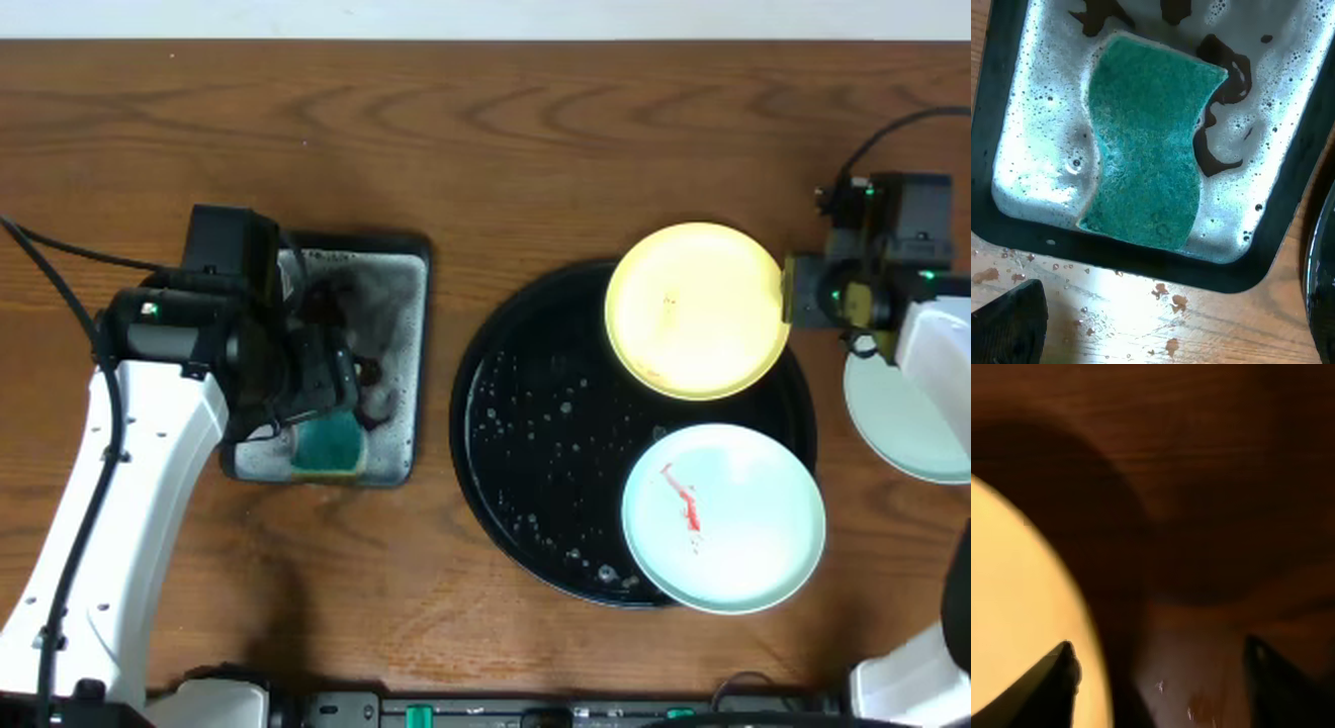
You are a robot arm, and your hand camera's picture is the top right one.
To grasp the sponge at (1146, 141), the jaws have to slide left.
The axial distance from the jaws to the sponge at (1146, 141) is 106 mm.
